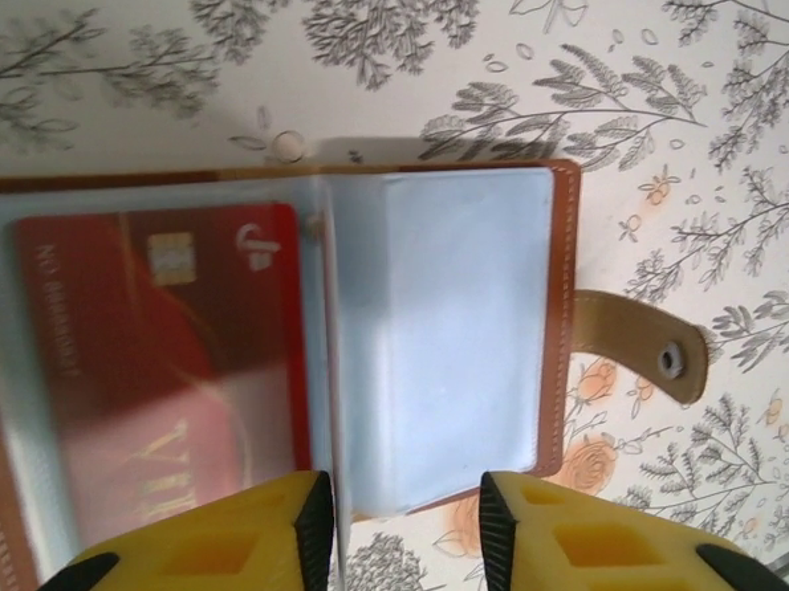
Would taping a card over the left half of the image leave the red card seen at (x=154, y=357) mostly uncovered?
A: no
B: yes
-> A
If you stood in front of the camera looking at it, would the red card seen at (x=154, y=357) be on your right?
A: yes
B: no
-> A
